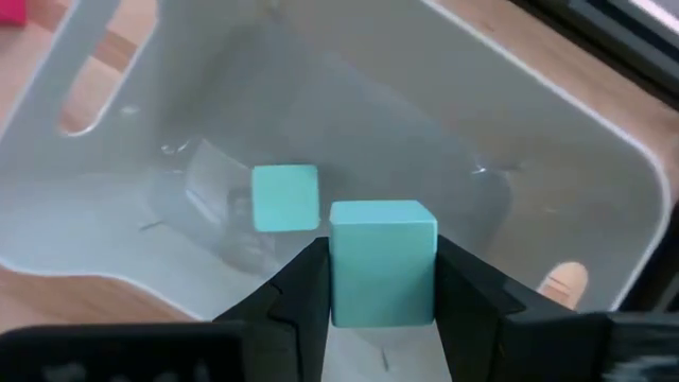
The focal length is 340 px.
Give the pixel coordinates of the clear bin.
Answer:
(552, 181)

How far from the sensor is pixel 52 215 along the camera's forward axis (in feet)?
0.410

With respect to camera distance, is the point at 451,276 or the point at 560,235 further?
the point at 560,235

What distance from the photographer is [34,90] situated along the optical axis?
102 mm

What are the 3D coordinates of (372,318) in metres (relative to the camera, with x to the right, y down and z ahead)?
(0.007, 0.035, 0.094)

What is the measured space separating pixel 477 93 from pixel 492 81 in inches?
0.57

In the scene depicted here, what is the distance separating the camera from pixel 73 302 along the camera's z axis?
186 millimetres

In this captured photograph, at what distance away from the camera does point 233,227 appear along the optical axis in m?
0.188

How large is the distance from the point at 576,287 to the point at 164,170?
9.63 inches

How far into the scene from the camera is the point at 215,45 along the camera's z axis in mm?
172

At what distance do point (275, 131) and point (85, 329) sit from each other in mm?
157

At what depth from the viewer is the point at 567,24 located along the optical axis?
186 mm

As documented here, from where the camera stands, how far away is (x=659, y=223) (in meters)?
0.114

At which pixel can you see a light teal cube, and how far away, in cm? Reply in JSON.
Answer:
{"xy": [383, 278], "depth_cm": 9.3}

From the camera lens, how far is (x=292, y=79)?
183mm

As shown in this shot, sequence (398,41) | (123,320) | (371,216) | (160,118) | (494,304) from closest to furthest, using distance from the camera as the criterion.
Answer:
(494,304) → (371,216) → (398,41) → (160,118) → (123,320)

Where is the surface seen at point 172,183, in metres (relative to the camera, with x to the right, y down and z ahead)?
(-0.094, -0.005, 0.184)

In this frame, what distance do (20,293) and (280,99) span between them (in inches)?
6.92

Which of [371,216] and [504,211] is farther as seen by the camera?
[504,211]
